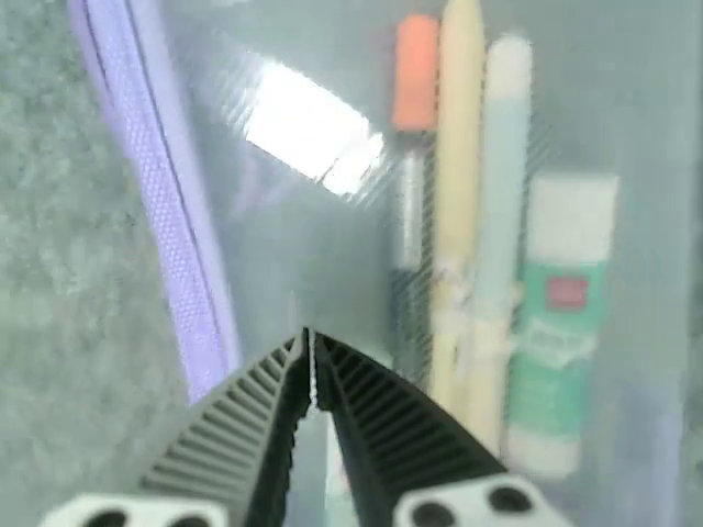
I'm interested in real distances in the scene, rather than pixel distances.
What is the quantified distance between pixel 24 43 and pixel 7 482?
11.5 cm

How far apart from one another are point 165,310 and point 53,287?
0.089 ft

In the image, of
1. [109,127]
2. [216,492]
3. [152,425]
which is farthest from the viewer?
[152,425]

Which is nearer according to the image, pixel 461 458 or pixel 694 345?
pixel 461 458

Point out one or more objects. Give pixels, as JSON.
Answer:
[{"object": "cream pen", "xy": [460, 166]}, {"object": "lavender zipper strip", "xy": [166, 198]}, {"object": "pale blue-green pen", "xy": [506, 198]}, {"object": "orange-capped pen", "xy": [414, 98]}]

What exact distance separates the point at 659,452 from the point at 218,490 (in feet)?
0.454

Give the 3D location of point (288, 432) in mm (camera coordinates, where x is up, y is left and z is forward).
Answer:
(-35, 13, 102)

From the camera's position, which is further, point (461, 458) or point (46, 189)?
point (46, 189)

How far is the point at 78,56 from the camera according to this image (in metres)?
0.110

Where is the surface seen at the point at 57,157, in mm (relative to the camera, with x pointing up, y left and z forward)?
(25, 67, 115)

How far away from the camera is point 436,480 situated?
80mm

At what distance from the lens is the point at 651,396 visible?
14.7 cm

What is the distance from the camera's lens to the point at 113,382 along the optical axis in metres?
0.131

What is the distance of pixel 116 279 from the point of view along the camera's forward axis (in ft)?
0.405

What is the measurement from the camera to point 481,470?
0.081 meters

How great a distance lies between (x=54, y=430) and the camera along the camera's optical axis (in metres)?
0.133

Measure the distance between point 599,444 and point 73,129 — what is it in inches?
6.56

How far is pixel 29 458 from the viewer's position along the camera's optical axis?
0.443ft
